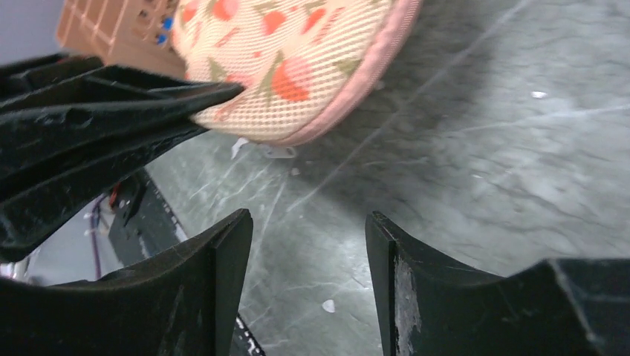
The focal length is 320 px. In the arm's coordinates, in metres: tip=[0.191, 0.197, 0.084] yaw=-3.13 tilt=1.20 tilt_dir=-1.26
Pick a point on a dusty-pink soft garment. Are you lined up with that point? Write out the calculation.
Dusty-pink soft garment: at (307, 51)
Going straight down, the gripper lands at: (386, 226)
Gap right in the picture ~ 0.006 m (as if seen from straight overhead; perspective puts the point's pixel left of the landing spot)
Gap up in the picture ~ 0.080 m
Picture right, in the arm's axes = (cos(yaw), sin(yaw)) = (cos(-3.13), sin(-3.13)) = (-1.000, -0.012)
Picture up, in the arm's axes = (-sin(yaw), cos(yaw)) = (0.012, -1.000)
Move = gap right * picture right + gap up * picture up = 0.006 * (-1.000, -0.012) + 0.080 * (0.012, -1.000) = (-0.005, -0.080) m
Goal = tip + move = (0.191, 0.197) + (-0.005, -0.080) = (0.186, 0.117) m
Length of the move = sqrt((-0.005)**2 + (-0.080)**2) = 0.080 m
Lined up (within 0.02 m)? 0.080 >= 0.02, so no
